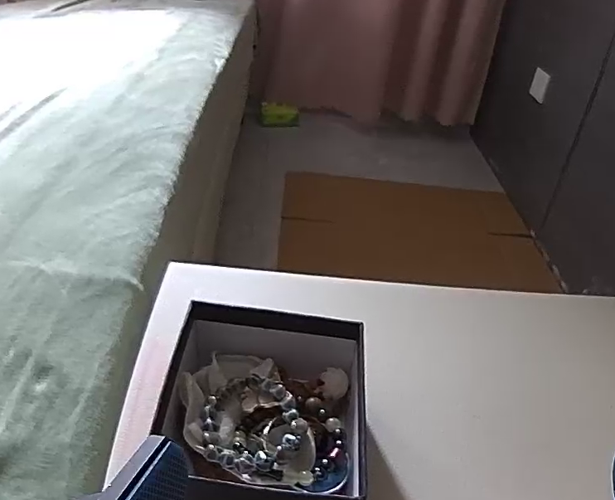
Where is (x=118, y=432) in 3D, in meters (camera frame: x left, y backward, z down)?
(0.113, -0.267, 0.101)

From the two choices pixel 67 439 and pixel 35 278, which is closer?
pixel 67 439

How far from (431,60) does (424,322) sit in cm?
134.5

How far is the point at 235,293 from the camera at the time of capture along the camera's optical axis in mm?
373

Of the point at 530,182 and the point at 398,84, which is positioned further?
the point at 398,84

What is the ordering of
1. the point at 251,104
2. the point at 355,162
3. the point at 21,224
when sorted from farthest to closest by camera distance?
the point at 251,104, the point at 355,162, the point at 21,224

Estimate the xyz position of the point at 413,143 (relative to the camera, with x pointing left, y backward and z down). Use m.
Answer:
(-0.339, -1.628, -0.351)

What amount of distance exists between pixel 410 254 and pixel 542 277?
0.323 metres

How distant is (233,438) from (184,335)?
6.0cm

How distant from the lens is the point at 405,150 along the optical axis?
1.574m

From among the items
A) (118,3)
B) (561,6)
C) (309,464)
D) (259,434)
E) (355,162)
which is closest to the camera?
(309,464)

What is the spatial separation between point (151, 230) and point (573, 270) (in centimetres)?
94.2

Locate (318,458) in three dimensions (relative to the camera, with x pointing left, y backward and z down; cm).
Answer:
(-0.3, -23.4, 10.1)

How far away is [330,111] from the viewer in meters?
1.691

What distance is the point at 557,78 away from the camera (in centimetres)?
113.8

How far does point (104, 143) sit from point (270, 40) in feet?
3.565

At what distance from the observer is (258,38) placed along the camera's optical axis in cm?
149.7

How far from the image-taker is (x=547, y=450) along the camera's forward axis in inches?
10.93

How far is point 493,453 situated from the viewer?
0.907 feet

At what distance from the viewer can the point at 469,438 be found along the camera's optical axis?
0.285 m

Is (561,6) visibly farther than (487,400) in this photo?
Yes

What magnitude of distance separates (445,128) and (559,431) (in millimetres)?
1595

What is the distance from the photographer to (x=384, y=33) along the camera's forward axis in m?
1.435
